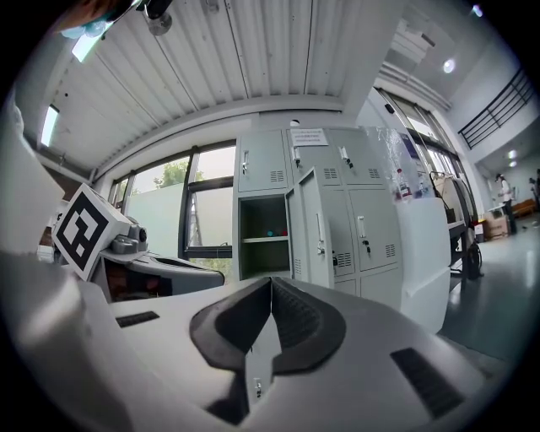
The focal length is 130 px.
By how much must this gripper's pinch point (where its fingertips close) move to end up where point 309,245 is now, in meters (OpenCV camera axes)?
(0.145, 0.059, 0.334)

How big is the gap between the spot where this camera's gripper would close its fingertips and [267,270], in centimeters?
77.7

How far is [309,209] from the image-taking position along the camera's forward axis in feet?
1.47

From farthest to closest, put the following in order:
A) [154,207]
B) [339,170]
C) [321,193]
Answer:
1. [154,207]
2. [339,170]
3. [321,193]

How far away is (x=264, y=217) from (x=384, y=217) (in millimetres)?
811

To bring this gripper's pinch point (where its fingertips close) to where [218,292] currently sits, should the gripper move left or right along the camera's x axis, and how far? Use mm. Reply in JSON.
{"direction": "left", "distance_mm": 27}

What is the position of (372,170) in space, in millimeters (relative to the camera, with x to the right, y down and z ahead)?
(609, -265, 623)

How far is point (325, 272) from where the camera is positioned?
1.131ft

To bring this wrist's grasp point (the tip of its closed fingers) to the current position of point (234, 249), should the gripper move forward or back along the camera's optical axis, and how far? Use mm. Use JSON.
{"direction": "forward", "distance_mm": 479}

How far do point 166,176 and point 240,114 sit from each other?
152.2 centimetres

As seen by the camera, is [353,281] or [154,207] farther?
[154,207]

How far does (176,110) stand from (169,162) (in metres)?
0.87

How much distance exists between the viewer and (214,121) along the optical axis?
1.41 metres

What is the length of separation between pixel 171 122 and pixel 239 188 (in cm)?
194.6

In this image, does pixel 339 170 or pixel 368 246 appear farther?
pixel 339 170

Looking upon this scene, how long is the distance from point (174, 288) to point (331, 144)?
0.90 metres

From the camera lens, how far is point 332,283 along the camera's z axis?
0.32 meters

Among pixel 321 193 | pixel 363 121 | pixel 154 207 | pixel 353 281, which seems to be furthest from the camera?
pixel 154 207

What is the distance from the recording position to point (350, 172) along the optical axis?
2.065ft

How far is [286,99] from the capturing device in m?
1.27

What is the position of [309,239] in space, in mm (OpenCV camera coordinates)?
(137, 87, 442)

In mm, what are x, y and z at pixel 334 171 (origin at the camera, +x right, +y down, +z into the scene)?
(349, -237, 637)

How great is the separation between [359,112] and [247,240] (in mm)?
2246

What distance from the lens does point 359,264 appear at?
51.7 cm

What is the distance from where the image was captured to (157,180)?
67.81 inches

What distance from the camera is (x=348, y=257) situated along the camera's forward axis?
1.740 feet

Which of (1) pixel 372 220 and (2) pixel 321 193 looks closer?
(2) pixel 321 193
